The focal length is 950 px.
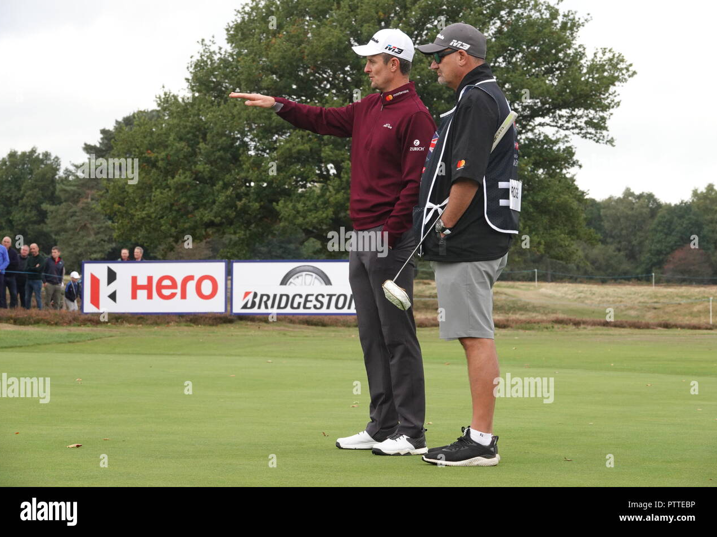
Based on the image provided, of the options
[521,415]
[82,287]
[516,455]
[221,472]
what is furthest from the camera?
[82,287]

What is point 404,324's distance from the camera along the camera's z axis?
5.50 metres

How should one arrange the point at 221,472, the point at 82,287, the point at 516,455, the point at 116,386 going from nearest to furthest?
the point at 221,472 < the point at 516,455 < the point at 116,386 < the point at 82,287

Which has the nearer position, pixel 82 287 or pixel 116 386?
pixel 116 386

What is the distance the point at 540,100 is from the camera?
39.1 m

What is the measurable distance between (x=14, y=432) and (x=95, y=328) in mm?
17954

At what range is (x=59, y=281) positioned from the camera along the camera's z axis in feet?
90.0

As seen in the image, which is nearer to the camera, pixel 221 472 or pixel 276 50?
pixel 221 472

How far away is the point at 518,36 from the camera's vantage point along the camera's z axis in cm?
3838

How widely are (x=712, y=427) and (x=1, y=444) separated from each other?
4.63 m

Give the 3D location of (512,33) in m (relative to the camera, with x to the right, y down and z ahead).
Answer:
(6.22, -9.51, 38.35)

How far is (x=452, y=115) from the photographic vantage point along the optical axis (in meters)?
4.99

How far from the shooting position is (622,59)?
40948mm

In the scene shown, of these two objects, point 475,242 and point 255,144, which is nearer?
point 475,242

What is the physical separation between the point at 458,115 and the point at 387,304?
1.19m

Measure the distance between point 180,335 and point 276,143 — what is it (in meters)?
17.5

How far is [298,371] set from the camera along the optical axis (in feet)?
41.2

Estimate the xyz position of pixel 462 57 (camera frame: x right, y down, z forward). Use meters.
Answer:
(0.56, -1.14, 5.12)

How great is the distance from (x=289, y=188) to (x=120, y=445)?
33.3 metres

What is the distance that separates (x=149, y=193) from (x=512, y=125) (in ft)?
123

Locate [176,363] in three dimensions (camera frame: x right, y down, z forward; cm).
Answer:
(-263, 138, 1372)

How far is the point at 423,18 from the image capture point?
38252mm

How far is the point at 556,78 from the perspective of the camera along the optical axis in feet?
131
